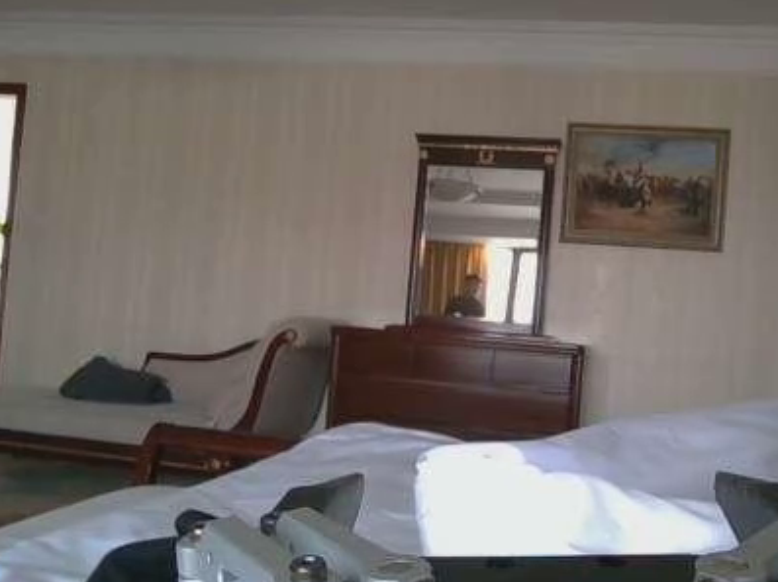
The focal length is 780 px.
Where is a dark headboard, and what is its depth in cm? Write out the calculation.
Position in the image: (459, 381)
Opposite edges: (331, 373), (581, 391)
Size in pixels = sqrt((581 - 331)^2 + (391 - 373)^2) = 251 px
Actual size: about 110.1 cm
Depth = focal length * actual size / size in pixels = 780 * 110.1 / 251 = 342.1 cm
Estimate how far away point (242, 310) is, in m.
3.942
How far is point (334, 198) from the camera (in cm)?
389.8
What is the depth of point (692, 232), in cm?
362.8
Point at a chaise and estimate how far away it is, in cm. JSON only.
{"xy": [249, 398], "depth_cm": 321.0}
